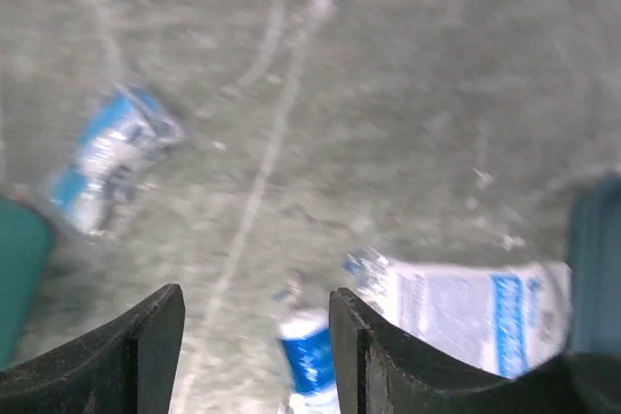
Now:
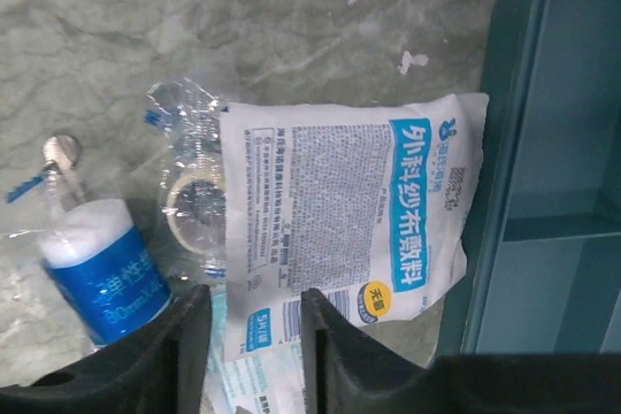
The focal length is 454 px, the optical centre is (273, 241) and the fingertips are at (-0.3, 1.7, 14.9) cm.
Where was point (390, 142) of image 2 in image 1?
[492, 289]
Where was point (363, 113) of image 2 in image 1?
[474, 271]
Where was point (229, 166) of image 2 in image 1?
[389, 294]
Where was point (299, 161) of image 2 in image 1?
[432, 296]
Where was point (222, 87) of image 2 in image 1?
[388, 252]
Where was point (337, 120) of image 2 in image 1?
[457, 274]
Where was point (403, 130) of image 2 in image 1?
[500, 283]
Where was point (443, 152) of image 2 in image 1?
[533, 300]
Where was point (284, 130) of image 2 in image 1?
[423, 277]
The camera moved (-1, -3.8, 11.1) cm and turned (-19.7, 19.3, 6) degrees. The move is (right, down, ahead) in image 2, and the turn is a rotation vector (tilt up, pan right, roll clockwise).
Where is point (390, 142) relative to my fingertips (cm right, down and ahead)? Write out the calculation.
In image 1: (492, 289)
Lens distortion: small
Without the rotation = (492, 289) rotated by (19.7, -19.3, -6) degrees = (322, 118)
Disparity in x = 322 - 390 = -68 px
Pixels from centre = 322 - 273 = 49 px
Depth = (focal length · move right - pixels from centre · move ahead) / disparity = (454 · (-1) - 49 · 11.1) / (-68) = (-454 - 543.9) / (-68) = -997.9 / (-68) = 14.7 cm
Right of the camera = (x - centre x) · depth / focal length = (390 - 273) · 14.7 / 454 = 3.8 cm
Down from the camera = (y - centre y) · depth / focal length = (142 - 241) · 14.7 / 454 = -3.2 cm
From the fingertips = (right, down, depth) - fingertips = (3.8, -3.2, 14.7) - (-0.3, 1.7, 14.9) = (4.1, -4.9, -0.2) cm
If I closed now, would that point be between the fingertips? no
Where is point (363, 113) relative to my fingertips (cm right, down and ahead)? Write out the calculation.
In image 1: (474, 271)
Lens distortion: small
Without the rotation = (474, 271) rotated by (19.7, -19.3, -6) degrees = (307, 102)
Disparity in x = 307 - 363 = -56 px
Pixels from centre = 307 - 273 = 34 px
Depth = (focal length · move right - pixels from centre · move ahead) / disparity = (454 · (-1) - 34 · 11.1) / (-56) = (-454 - 377.4) / (-56) = -831.4 / (-56) = 14.8 cm
Right of the camera = (x - centre x) · depth / focal length = (363 - 273) · 14.8 / 454 = 2.9 cm
Down from the camera = (y - centre y) · depth / focal length = (113 - 241) · 14.8 / 454 = -4.2 cm
From the fingertips = (right, down, depth) - fingertips = (2.9, -4.2, 14.8) - (-0.3, 1.7, 14.9) = (3.2, -5.9, -0.1) cm
If I closed now, would that point be between the fingertips? no
